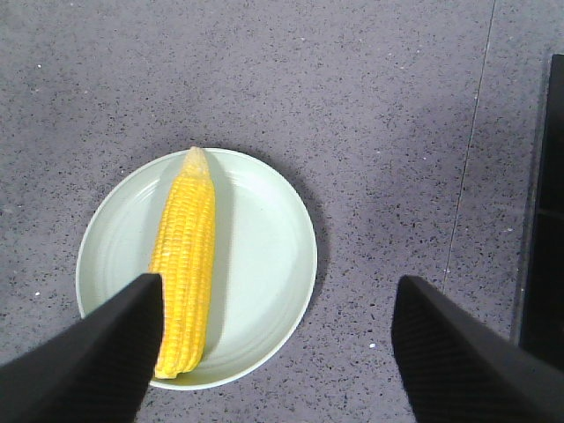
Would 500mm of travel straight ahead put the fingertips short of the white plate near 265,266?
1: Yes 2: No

2

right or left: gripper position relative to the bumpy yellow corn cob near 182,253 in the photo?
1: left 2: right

2

